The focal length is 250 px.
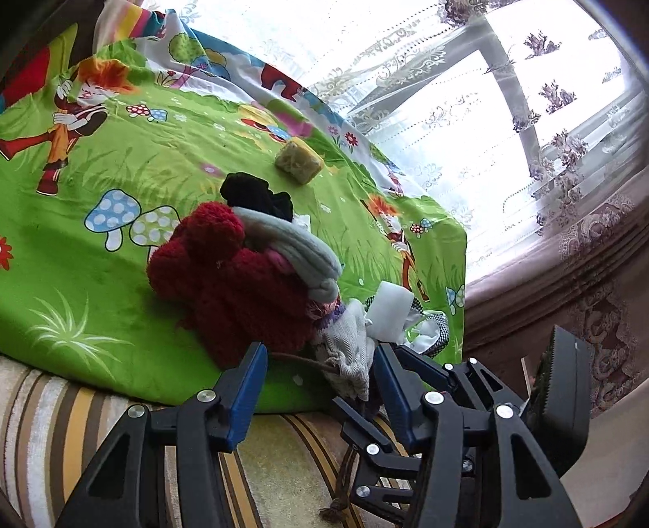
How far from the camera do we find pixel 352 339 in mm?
187

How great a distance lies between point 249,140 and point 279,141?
0.254 feet

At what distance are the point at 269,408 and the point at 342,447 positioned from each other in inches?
2.56

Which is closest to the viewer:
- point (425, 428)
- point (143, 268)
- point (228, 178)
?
point (425, 428)

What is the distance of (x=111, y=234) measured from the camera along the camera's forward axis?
146 millimetres

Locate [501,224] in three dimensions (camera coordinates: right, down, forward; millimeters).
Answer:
(792, -189, 919)

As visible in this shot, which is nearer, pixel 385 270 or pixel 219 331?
pixel 219 331

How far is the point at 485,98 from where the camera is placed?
497mm

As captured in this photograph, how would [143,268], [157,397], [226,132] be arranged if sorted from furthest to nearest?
[226,132]
[143,268]
[157,397]

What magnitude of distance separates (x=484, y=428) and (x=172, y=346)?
183 mm

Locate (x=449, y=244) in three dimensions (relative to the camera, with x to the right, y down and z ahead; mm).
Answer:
(298, -51, 550)

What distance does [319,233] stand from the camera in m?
0.339

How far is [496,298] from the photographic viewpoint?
1.027 m

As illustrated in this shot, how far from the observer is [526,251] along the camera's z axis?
97.2cm

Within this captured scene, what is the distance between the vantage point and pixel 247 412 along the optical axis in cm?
7.8

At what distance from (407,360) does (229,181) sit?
0.220 metres

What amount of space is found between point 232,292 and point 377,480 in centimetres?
14.8

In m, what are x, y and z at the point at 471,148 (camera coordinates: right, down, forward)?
(0.475, -0.384, 0.659)

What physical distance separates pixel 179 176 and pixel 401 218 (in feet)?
1.608

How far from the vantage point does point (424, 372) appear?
0.177 metres

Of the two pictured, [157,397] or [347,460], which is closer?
[157,397]

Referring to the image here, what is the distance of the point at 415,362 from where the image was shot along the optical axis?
0.183 meters

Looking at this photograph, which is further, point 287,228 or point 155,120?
point 155,120
